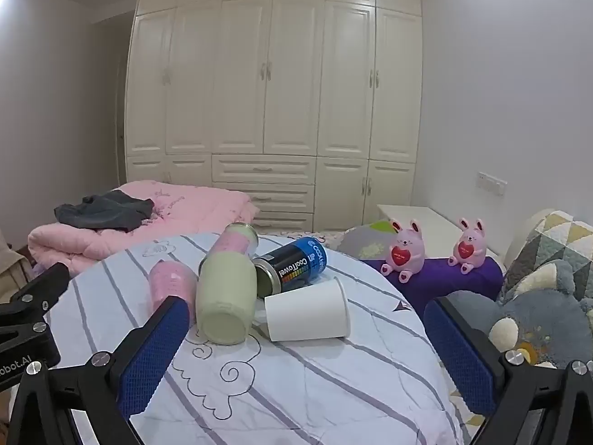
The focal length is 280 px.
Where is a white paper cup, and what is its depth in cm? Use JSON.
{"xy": [314, 311], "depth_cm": 28.3}
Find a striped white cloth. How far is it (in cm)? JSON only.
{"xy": [355, 416], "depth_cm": 20.2}
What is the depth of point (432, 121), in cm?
176.9
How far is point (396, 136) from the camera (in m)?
2.009
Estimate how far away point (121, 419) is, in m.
0.041
